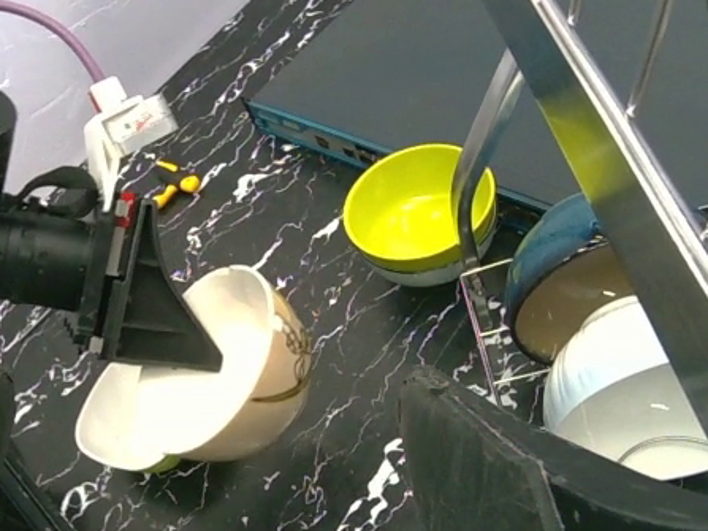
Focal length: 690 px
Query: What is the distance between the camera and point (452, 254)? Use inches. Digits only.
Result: 19.8
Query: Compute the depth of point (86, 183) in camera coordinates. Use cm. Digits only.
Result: 38.4
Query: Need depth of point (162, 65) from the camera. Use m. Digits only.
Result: 0.898
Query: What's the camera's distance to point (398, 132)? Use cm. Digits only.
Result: 64.2
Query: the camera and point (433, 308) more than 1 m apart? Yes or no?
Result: no
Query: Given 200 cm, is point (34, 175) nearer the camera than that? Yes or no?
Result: yes
